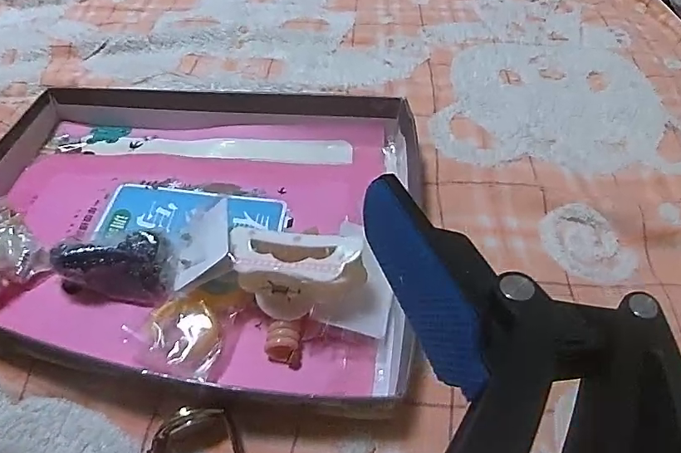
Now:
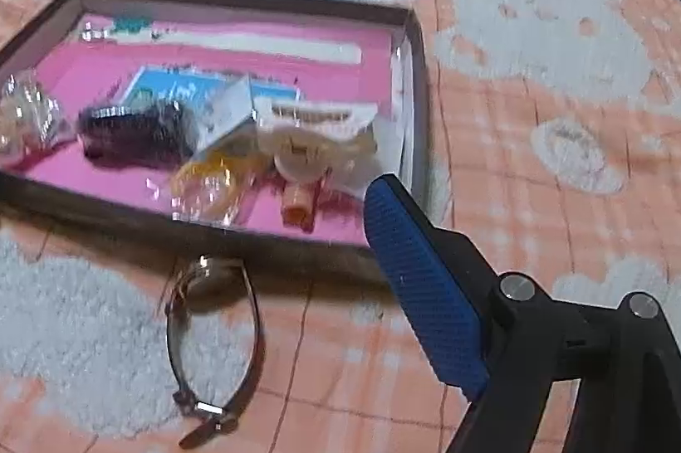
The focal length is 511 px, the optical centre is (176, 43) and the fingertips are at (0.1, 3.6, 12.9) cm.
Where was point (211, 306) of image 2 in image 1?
[196, 446]
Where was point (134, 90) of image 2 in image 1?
[111, 214]
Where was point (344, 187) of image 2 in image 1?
[332, 321]
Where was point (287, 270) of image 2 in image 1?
[273, 411]
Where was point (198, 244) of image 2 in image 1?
[176, 393]
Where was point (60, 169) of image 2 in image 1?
[37, 306]
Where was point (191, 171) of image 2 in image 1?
[169, 311]
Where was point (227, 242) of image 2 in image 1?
[205, 394]
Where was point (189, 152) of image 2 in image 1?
[167, 288]
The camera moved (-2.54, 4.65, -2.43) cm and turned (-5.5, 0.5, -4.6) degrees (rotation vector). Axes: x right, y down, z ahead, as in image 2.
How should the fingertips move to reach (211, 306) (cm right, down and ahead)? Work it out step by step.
Same point in image 1: (196, 446)
Lens distortion: too large to triangulate
Depth by eye ≈ 23.6 cm
Right of the camera ≈ 1.8 cm
Down from the camera ≈ 13.4 cm
Offset = (right, down, depth) - fingertips = (1.8, 13.4, 23.6) - (0.1, 3.6, 12.9) = (1.7, 9.8, 10.7) cm
Between the fingers? no
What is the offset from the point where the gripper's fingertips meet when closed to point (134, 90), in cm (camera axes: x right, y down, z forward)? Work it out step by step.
Same point in image 1: (111, 214)
Lens distortion: too large to triangulate
Depth by eye ≈ 37.5 cm
Right of the camera = (x - centre x) × depth / focal length = (134 - 176) × 37.5 / 511 = -3.1 cm
Down from the camera = (y - centre y) × depth / focal length = (90 - 43) × 37.5 / 511 = 3.4 cm
Offset = (right, down, depth) - fingertips = (-3.1, 3.4, 37.5) - (0.1, 3.6, 12.9) = (-3.2, -0.2, 24.6) cm
Between the fingers? no
